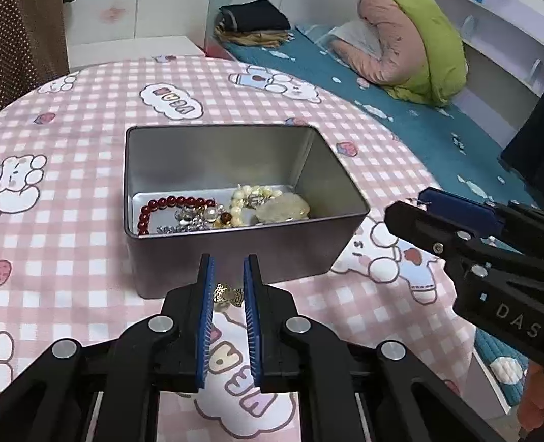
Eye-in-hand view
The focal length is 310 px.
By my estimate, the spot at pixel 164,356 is 0.2 ft from the camera.
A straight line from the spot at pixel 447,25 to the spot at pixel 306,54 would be 2.5 ft long.
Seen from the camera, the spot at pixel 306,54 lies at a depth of 4.5 ft.
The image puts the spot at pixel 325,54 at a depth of 4.7 ft.
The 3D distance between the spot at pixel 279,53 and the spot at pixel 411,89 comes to 2.2 ft.
